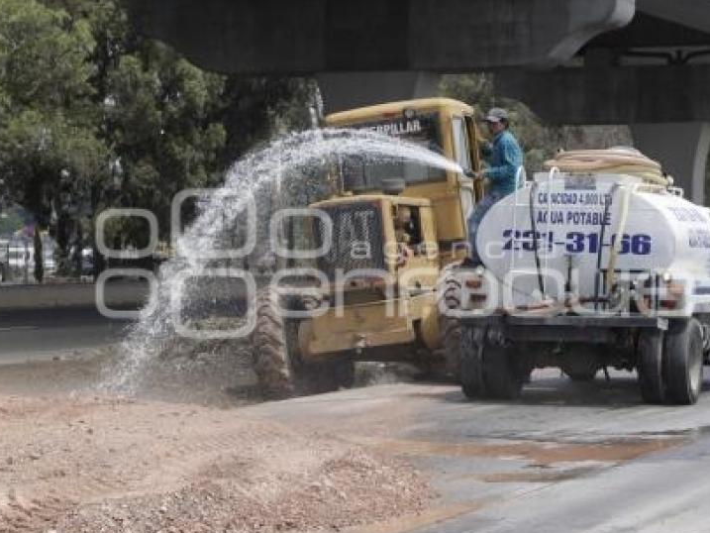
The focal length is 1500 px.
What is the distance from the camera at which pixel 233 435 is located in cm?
1172

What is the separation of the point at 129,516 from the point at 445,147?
31.7 feet

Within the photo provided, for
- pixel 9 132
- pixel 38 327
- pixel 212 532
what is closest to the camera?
pixel 212 532

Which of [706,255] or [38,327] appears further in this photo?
[38,327]

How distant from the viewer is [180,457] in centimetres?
1067

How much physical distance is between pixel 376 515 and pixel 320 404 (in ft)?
20.8

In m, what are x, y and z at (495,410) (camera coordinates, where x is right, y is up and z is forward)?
(1.47, -1.51, 15.64)

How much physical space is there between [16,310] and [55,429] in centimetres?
2719

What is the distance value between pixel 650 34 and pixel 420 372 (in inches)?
997

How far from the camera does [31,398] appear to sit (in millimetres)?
13528

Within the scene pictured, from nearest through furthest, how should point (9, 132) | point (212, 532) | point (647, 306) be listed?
point (212, 532)
point (647, 306)
point (9, 132)

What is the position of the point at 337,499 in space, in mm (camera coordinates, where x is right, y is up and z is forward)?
(-118, -1550, 9952)

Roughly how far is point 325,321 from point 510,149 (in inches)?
114

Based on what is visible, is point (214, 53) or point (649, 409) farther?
point (214, 53)

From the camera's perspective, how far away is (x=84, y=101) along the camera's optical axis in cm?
4576

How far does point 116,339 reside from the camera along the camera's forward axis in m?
26.4

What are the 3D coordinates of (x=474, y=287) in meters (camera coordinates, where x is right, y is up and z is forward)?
(1.29, -0.23, 16.14)

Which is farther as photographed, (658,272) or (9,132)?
(9,132)

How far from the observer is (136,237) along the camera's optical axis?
5217 cm

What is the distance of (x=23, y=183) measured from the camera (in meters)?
46.7

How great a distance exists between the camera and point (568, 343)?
1599 centimetres

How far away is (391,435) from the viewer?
13.7 m

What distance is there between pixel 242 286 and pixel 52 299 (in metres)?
12.4
